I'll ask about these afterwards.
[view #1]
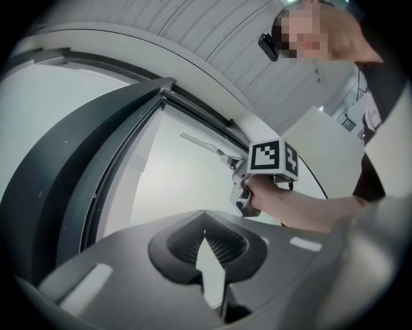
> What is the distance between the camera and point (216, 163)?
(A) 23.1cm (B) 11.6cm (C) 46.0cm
C
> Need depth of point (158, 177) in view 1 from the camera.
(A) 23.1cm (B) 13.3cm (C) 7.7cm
A
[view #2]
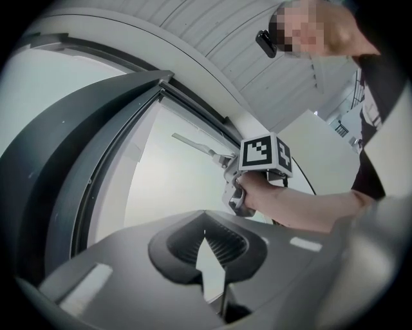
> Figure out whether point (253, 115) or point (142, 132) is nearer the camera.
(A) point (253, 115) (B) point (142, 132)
B
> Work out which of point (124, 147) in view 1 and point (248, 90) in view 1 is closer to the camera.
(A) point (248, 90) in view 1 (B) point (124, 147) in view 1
B
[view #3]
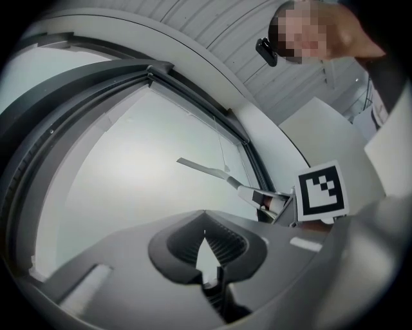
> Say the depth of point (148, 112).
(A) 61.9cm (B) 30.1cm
B
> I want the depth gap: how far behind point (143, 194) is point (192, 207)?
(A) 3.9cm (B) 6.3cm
B
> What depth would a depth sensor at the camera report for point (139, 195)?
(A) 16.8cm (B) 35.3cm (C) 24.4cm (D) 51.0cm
A
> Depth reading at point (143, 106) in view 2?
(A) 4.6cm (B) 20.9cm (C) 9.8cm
B
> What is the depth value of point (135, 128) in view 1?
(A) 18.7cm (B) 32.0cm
A
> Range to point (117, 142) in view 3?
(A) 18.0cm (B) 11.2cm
A
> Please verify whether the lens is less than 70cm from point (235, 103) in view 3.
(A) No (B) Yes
A
